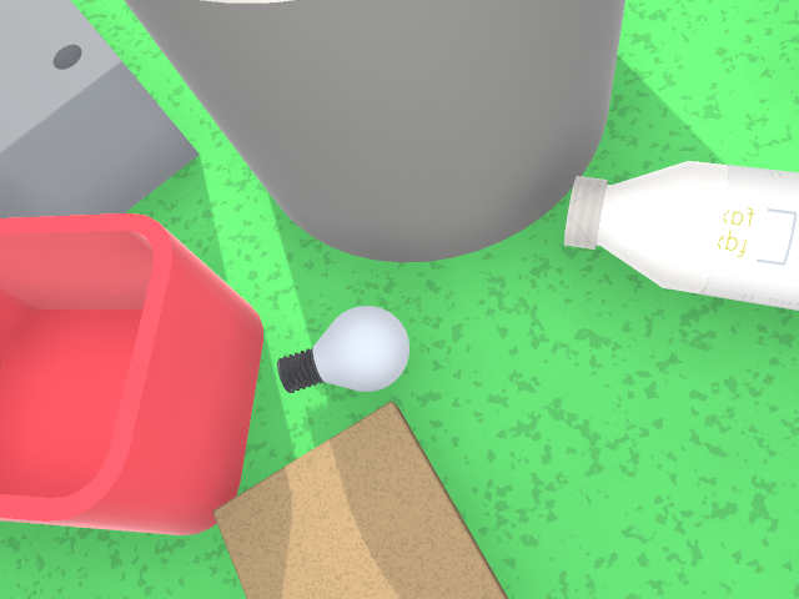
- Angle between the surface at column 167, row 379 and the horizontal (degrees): 90
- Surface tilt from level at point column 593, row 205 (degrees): 16
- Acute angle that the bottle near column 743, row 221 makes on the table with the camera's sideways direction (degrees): 16
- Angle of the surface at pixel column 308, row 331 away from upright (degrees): 90
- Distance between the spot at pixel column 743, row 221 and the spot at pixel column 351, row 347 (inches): 6
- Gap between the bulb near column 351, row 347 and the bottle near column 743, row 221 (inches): 3
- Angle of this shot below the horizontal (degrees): 64
